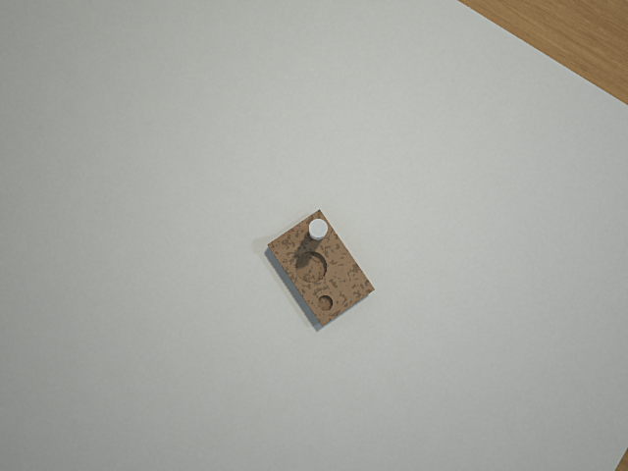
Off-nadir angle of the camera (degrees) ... 4 degrees
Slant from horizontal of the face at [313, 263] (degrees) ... 0 degrees
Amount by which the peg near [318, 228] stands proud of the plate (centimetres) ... 4 cm
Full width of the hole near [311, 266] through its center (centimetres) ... 3 cm
